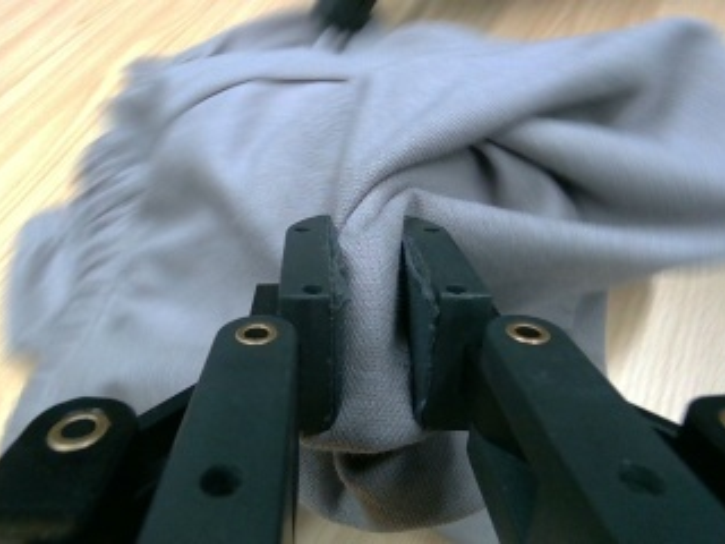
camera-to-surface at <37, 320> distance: 192 millimeters
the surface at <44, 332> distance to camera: 189 millimeters
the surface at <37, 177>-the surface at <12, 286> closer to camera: The surface at <12, 286>
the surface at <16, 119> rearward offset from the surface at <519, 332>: 195 millimeters
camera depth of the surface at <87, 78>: 290 millimeters
